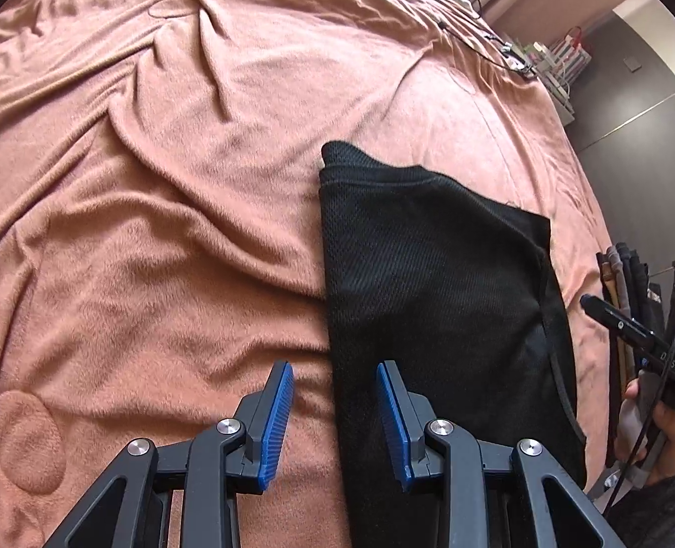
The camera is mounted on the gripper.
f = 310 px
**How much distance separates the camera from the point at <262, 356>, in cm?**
Around 12.5 centimetres

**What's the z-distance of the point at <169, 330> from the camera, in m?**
Around 0.109 metres

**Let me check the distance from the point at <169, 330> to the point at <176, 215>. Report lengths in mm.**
Around 49 millimetres

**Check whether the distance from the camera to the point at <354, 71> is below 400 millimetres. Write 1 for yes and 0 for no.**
1

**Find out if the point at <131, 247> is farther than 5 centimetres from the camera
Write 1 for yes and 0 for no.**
1

